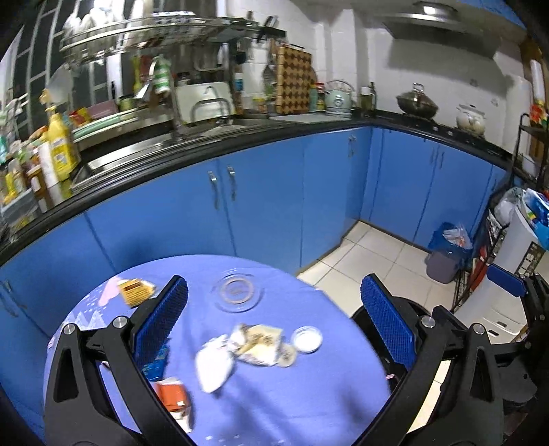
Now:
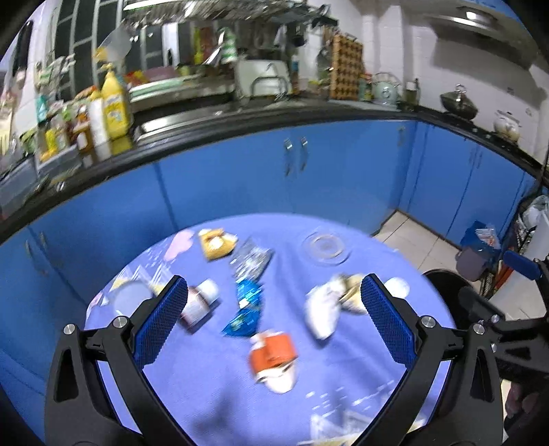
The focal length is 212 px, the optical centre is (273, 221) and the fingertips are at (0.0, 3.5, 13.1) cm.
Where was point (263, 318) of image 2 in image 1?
[169, 365]
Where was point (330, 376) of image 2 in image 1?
[228, 425]
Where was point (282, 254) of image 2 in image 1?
[192, 301]
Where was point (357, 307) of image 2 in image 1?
[256, 359]
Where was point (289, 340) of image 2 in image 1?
[184, 390]
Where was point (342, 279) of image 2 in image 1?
[243, 330]
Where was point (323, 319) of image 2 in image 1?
[211, 373]
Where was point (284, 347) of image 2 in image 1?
[178, 396]
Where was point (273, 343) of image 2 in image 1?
[167, 391]
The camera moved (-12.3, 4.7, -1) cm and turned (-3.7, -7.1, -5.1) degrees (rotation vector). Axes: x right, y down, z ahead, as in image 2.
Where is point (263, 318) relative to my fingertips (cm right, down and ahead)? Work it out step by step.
Match in image 1: (169, 365)
Lens distortion: too large to triangulate
Depth by eye ≈ 26.2 cm
Right of the camera ≈ -1.3 cm
Down from the camera ≈ 13.0 cm
Offset = (right, down, depth) - fingertips = (-1.3, 13.0, 26.2) - (0.0, 3.5, 13.1) = (-1.3, 9.5, 13.1) cm
Is that point where the fingertips would close? no
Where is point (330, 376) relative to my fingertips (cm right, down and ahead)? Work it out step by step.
Match in image 1: (228, 425)
Lens distortion: too large to triangulate
Depth by eye ≈ 18.9 cm
Right of the camera ≈ 6.6 cm
Down from the camera ≈ 18.0 cm
Offset = (right, down, depth) - fingertips = (6.6, 18.0, 18.9) - (0.0, 3.5, 13.1) = (6.6, 14.5, 5.8) cm
Is that point where the fingertips would close? no
